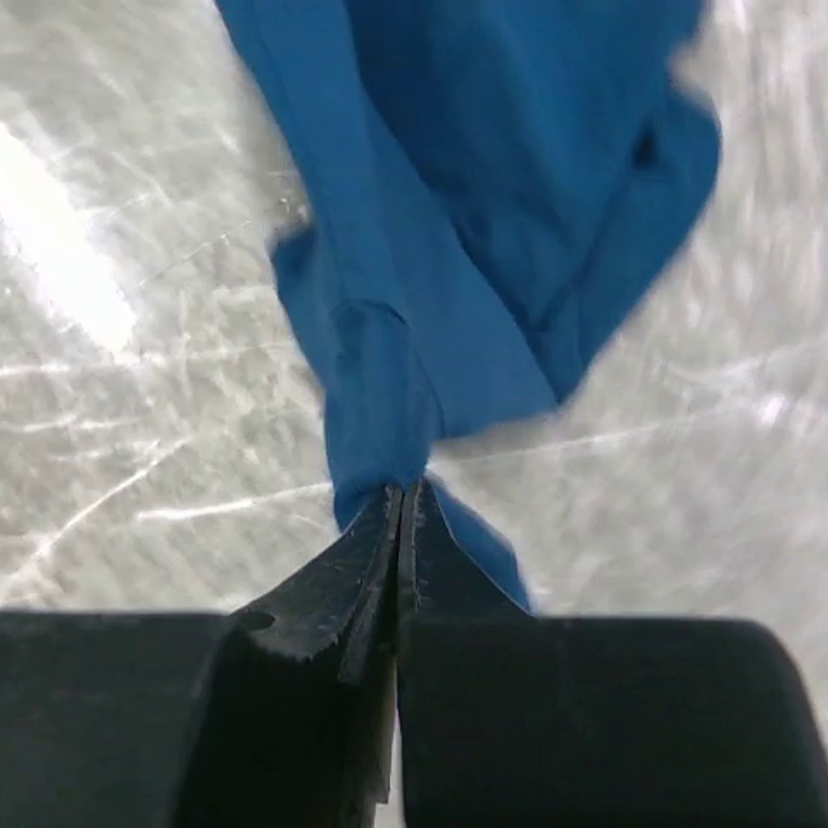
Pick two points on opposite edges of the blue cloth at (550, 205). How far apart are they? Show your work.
True size ≈ 22.3 cm
Opposite edges: (274, 264), (715, 171)
Size in pixels = √((715 − 274)² + (264 − 171)²) = 451 px
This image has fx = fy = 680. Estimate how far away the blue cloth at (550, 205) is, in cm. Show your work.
Depth = focal length × true size ÷ size in pixels = 680 × 22.3 ÷ 451 = 33.6 cm
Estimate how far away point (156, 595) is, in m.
0.35
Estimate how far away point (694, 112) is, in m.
0.34
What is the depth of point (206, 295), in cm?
33.2
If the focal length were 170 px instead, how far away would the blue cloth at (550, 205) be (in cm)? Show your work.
Depth = focal length × true size ÷ size in pixels = 170 × 22.3 ÷ 451 = 8.4 cm
